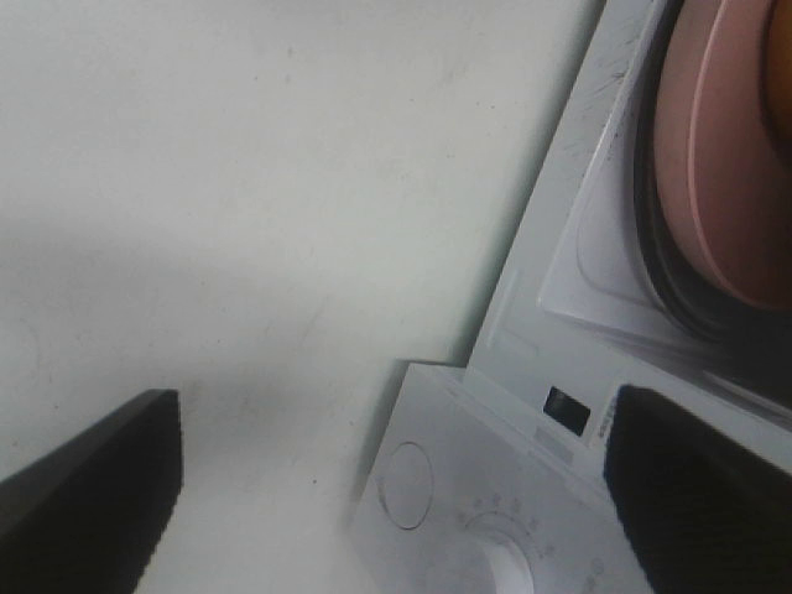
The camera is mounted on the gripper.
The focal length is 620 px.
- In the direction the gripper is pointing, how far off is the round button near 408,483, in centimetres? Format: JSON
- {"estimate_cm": 11.7}
